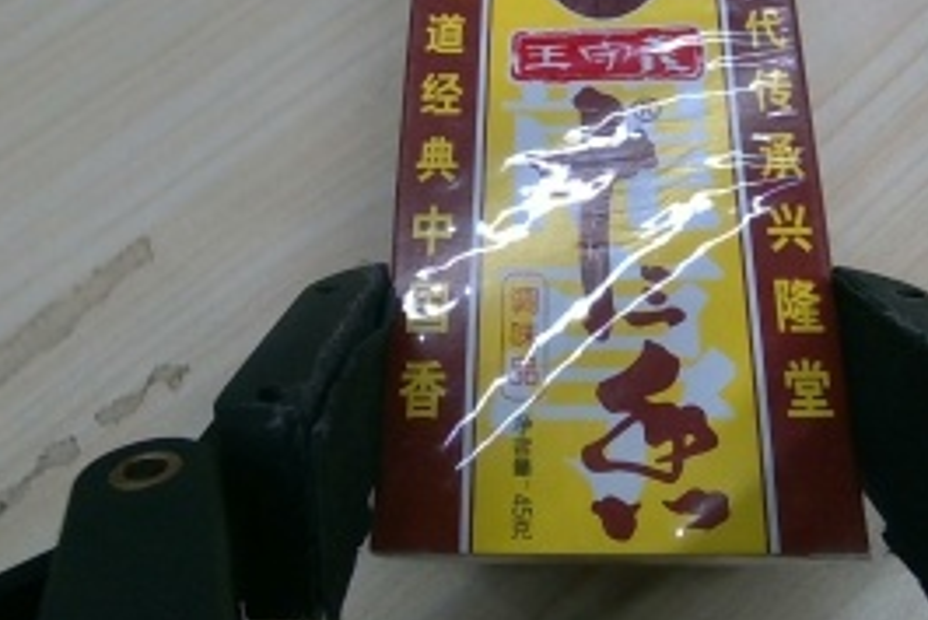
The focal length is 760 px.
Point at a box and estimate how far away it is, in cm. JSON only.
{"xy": [618, 411], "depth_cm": 8.2}
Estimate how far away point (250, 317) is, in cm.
14.4
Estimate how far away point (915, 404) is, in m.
0.07
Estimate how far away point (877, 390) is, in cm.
8.0
